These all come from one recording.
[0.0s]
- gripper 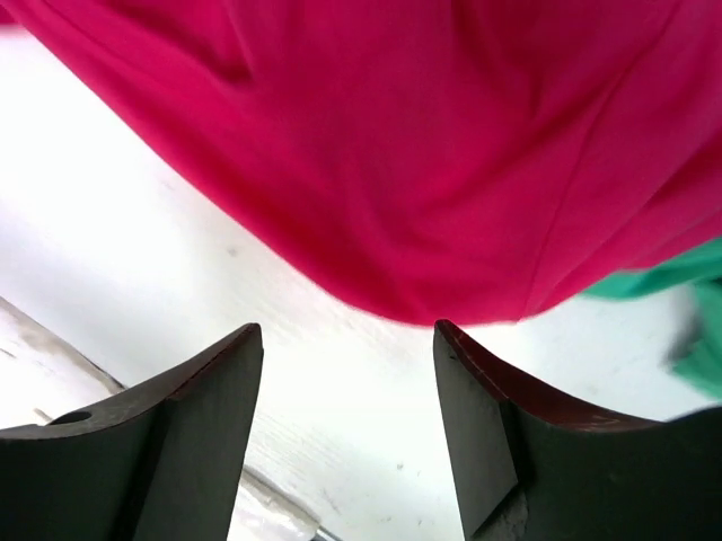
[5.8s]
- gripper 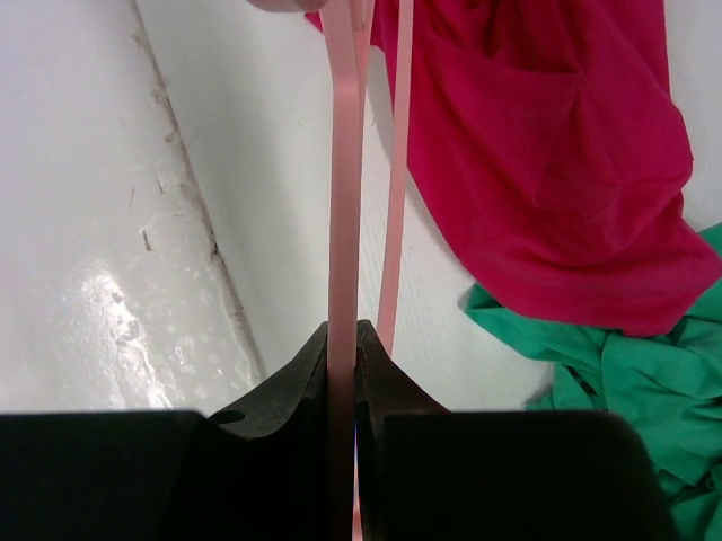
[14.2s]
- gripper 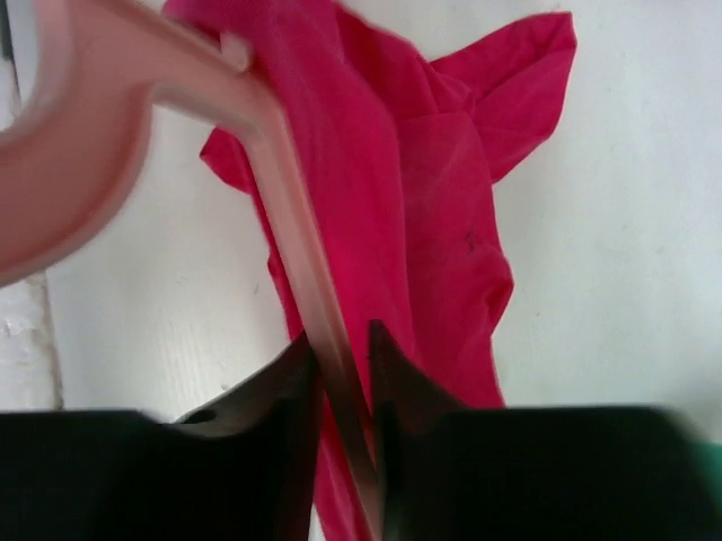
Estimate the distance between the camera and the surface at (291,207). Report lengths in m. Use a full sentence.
Seen from the camera, the surface at (291,207) lies at a depth of 0.119 m.
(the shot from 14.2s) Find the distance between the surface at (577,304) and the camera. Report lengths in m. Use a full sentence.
Along the camera's viewing axis, the surface at (577,304) is 0.365 m out.
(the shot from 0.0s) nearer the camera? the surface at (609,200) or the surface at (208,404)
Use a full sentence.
The nearer to the camera, of the surface at (609,200) and the surface at (208,404), is the surface at (208,404).
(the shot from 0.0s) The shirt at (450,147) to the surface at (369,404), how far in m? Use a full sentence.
The straight-line distance between the shirt at (450,147) and the surface at (369,404) is 0.137 m.
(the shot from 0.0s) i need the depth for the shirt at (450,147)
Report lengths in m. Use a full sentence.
The distance from the camera to the shirt at (450,147) comes out to 0.175 m.
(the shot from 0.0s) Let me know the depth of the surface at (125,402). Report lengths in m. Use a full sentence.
The surface at (125,402) lies at roughly 0.082 m from the camera.
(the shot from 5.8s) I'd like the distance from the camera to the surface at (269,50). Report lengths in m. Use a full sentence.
The camera sees the surface at (269,50) at a depth of 0.334 m.
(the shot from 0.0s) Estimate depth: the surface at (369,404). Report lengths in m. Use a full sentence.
The range from the camera to the surface at (369,404) is 0.236 m.
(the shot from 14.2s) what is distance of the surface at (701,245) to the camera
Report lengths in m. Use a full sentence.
The surface at (701,245) lies at roughly 0.380 m from the camera.
